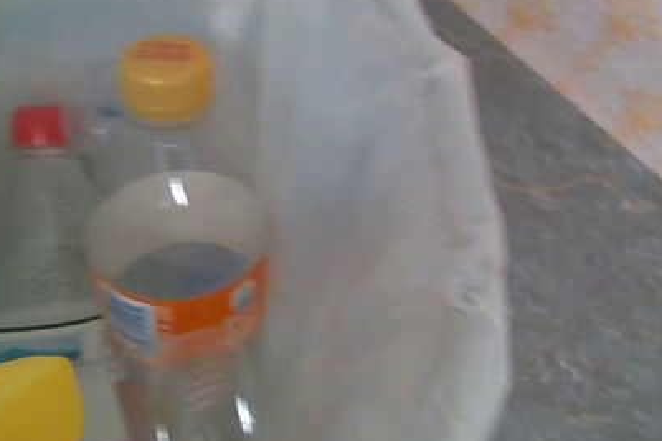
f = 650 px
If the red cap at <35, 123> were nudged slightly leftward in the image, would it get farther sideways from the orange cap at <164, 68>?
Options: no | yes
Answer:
yes
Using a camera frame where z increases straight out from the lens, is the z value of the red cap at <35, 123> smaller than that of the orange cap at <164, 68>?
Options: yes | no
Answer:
no
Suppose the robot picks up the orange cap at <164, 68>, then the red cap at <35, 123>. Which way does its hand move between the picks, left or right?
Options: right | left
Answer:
left
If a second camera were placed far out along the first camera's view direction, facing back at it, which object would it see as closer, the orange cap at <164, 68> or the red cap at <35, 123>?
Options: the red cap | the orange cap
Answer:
the red cap
